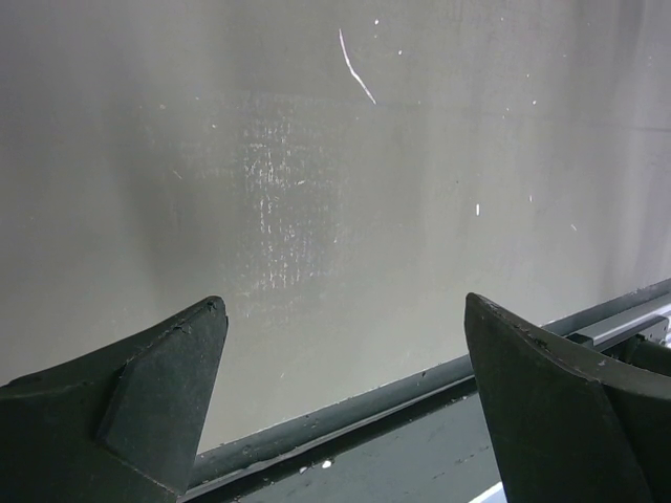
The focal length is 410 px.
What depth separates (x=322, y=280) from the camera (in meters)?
0.23

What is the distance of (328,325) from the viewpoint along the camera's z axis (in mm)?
245

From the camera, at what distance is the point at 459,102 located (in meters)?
0.26

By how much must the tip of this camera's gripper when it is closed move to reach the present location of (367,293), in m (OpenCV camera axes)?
(0.016, 0.007, 0.106)

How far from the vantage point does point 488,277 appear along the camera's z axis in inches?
12.49

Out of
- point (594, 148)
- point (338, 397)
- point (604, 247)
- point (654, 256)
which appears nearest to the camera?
point (338, 397)

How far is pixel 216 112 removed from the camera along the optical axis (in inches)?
7.15

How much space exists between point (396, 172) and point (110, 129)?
0.15 m

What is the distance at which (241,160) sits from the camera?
0.19 m

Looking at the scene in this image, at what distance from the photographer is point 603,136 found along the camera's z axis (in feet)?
1.17

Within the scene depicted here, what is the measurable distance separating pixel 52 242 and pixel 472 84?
0.24 meters

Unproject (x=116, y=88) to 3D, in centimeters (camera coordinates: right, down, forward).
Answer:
(-8.8, -6.4, 15.9)

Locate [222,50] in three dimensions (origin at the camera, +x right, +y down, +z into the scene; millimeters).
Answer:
(-51, -88, 177)

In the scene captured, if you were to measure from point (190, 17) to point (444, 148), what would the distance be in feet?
0.53

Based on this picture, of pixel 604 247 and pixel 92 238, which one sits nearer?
pixel 92 238

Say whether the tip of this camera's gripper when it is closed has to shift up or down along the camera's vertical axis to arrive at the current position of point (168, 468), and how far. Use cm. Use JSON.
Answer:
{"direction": "down", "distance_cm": 3.5}

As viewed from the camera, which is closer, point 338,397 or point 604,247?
point 338,397

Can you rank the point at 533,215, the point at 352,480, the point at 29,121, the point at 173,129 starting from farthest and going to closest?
the point at 533,215 → the point at 352,480 → the point at 173,129 → the point at 29,121

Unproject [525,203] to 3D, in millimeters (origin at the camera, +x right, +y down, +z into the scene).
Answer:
(145, -38, 320)

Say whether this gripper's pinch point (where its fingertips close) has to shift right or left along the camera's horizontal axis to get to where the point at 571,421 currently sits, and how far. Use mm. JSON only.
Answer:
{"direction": "right", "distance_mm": 43}

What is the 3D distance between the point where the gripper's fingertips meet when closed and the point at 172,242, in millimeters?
88

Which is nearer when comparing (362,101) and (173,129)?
(173,129)

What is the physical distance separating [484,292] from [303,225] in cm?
17.3

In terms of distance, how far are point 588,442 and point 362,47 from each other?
0.659 feet

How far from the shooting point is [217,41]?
0.17 metres

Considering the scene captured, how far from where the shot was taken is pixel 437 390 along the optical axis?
329 millimetres

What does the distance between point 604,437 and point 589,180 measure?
14.12 inches
